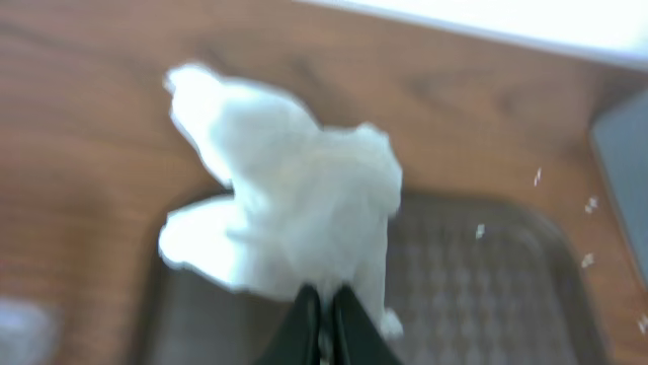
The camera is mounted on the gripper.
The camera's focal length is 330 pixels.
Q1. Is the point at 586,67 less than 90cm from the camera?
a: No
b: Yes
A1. b

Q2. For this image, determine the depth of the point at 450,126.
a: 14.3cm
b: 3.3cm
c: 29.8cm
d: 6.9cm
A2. c

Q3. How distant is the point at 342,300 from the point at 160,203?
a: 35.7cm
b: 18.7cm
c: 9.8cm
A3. b

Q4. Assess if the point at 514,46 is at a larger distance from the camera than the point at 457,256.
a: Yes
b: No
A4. a

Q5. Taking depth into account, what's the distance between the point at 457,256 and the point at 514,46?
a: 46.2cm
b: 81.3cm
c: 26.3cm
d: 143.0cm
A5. c

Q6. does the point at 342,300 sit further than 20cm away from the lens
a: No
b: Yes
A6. a

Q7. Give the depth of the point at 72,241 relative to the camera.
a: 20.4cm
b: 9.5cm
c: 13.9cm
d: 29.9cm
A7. a

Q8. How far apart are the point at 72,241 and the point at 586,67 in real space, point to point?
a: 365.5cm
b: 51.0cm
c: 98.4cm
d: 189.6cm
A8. b

